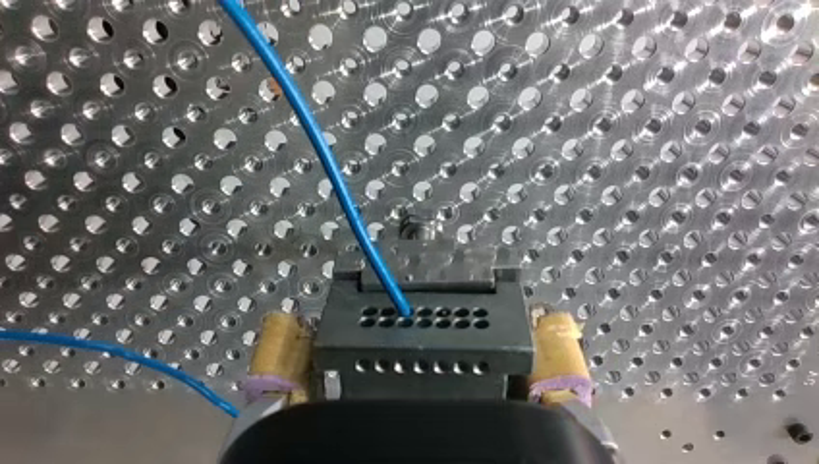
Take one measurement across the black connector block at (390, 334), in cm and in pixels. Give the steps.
True size ≈ 4.2 cm
Opposite edges: (315, 334), (530, 334)
Size in pixels = 530 - 315 = 215 px
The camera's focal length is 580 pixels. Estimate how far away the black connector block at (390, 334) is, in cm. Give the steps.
Distance = focal length × true size / size in pixels = 580 × 4.2 / 215 = 11.3 cm
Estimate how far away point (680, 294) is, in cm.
27.0
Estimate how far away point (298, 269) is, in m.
0.26
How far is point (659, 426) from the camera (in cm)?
31.1
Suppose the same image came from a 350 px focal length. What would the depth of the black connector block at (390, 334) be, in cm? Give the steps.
Distance = focal length × true size / size in pixels = 350 × 4.2 / 215 = 6.8 cm
